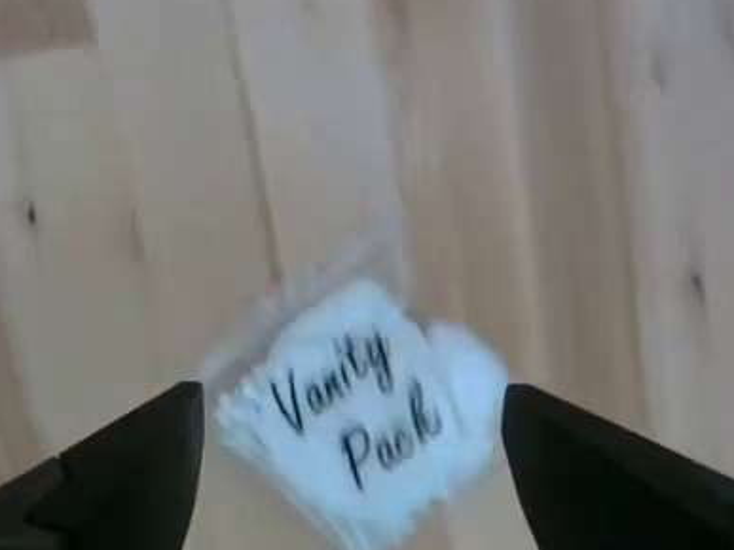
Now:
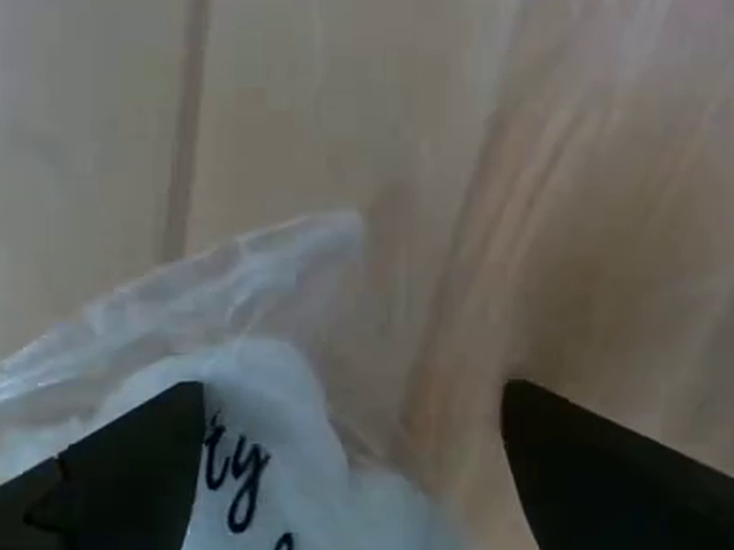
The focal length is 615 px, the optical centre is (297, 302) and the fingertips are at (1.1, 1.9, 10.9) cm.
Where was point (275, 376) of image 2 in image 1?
[364, 304]
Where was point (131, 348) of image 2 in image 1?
[276, 320]
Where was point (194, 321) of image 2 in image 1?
[305, 291]
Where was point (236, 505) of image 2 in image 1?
[380, 380]
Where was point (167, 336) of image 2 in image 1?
[295, 304]
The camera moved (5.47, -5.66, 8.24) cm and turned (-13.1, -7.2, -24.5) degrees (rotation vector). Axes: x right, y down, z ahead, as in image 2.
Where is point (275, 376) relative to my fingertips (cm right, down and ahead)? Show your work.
Same point in image 1: (364, 304)
Lens distortion: small
Without the rotation = (364, 304) rotated by (13.1, 7.2, 24.5) degrees = (467, 210)
Parallax in x = 467 - 275 = 192 px
Pixels from centre = 467 - 297 = 170 px
Depth = (focal length * move right - pixels from centre * move ahead) / parallax = (615 * 5.47 - 170 * 8.24) / 192 = (3364.05 - 1400.8) / 192 = 1963.25 / 192 = 10.2 cm
Right of the camera = (x - centre x) * depth / focal length = (275 - 297) * 10.2 / 615 = -0.4 cm
Down from the camera = (y - centre y) * depth / focal length = (376 - 302) * 10.2 / 615 = 1.2 cm
From the fingertips = (right, down, depth) - fingertips = (-0.4, 1.2, 10.2) - (1.1, 1.9, 10.9) = (-1.5, -0.7, -0.7) cm
Between the fingers? yes
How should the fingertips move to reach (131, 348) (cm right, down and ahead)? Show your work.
Same point in image 1: (276, 320)
Lens distortion: small
Without the rotation = (276, 320) rotated by (13.1, 7.2, 24.5) degrees = (376, 188)
Parallax in x = 376 - 131 = 245 px
Pixels from centre = 376 - 297 = 79 px
Depth = (focal length * move right - pixels from centre * move ahead) / parallax = (615 * 5.47 - 79 * 8.24) / 245 = (3364.05 - 650.96) / 245 = 2713.09 / 245 = 11.1 cm
Right of the camera = (x - centre x) * depth / focal length = (131 - 297) * 11.1 / 615 = -3.0 cm
Down from the camera = (y - centre y) * depth / focal length = (348 - 302) * 11.1 / 615 = 0.8 cm
From the fingertips = (right, down, depth) - fingertips = (-3.0, 0.8, 11.1) - (1.1, 1.9, 10.9) = (-4.1, -1.1, 0.2) cm
Between the fingers? maybe
